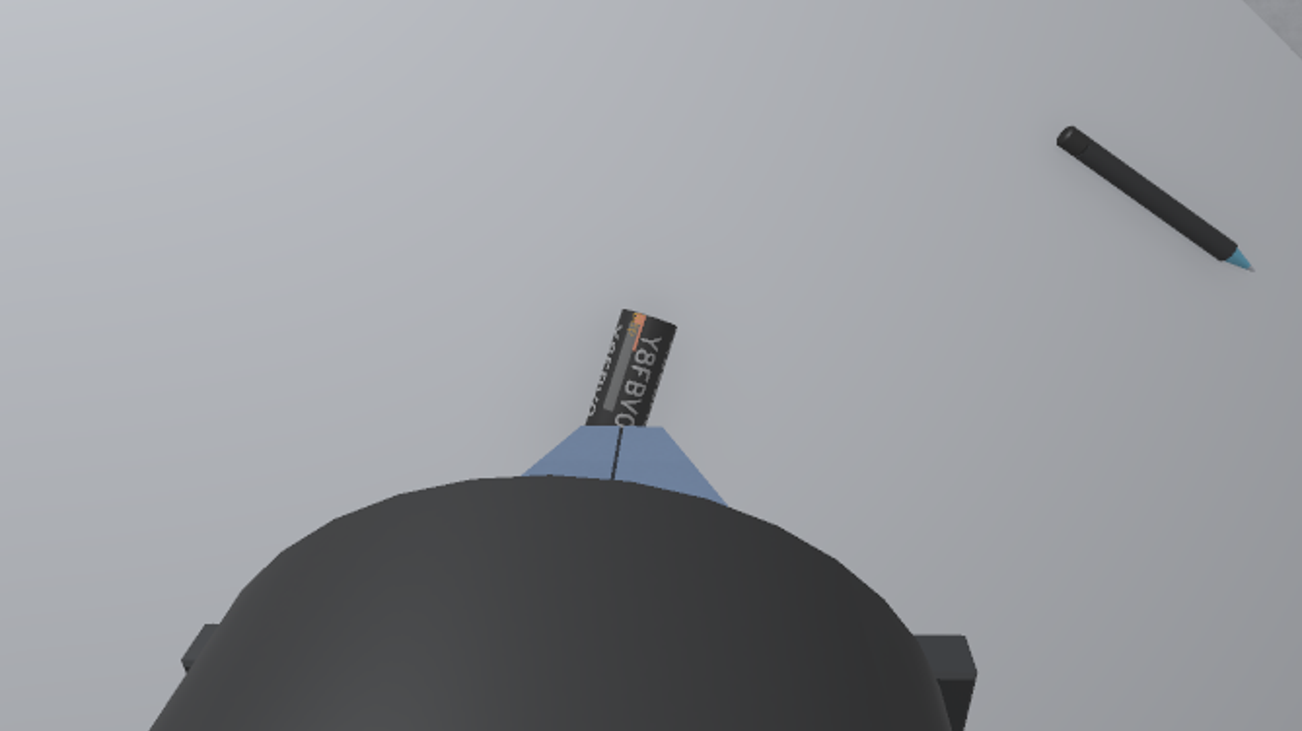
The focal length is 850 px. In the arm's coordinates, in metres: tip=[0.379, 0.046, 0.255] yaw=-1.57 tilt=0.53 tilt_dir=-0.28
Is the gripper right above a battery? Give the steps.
Battery: pixel (631, 370)
Going straight down, the gripper lands at: (596, 401)
Error right in the picture ~ 0.012 m
Error up in the picture ~ 0.011 m
Picture right, in the arm's axes = (cos(yaw), sin(yaw)) = (cos(-1.57), sin(-1.57)) = (0.001, -1.000)
Picture up, in the arm's axes = (-sin(yaw), cos(yaw)) = (1.000, 0.001)
Move = error right * picture right + error up * picture up = 0.012 * (0.001, -1.000) + 0.011 * (1.000, 0.001) = (0.011, -0.012) m
New position = tip + move = (0.379, 0.046) + (0.011, -0.012) = (0.390, 0.034) m
Distance to move = sqrt(0.011**2 + (-0.012)**2) = 0.016 m
Lined up (within 0.02 m)? 0.016 < 0.02, so yes
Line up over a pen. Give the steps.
Pen: pixel (1151, 197)
Going straight down, the gripper lands at: (596, 401)
Error right in the picture ~ 0.221 m
Error up in the picture ~ 0.081 m
Picture right, in the arm's axes = (cos(yaw), sin(yaw)) = (cos(-1.57), sin(-1.57)) = (0.001, -1.000)
Picture up, in the arm's axes = (-sin(yaw), cos(yaw)) = (1.000, 0.001)
Move = error right * picture right + error up * picture up = 0.221 * (0.001, -1.000) + 0.081 * (1.000, 0.001) = (0.081, -0.221) m
New position = tip + move = (0.379, 0.046) + (0.081, -0.221) = (0.460, -0.175) m
Distance to move = sqrt(0.081**2 + (-0.221)**2) = 0.235 m
Lined up before the move (within 0.02 m)? 0.235 >= 0.02, so no
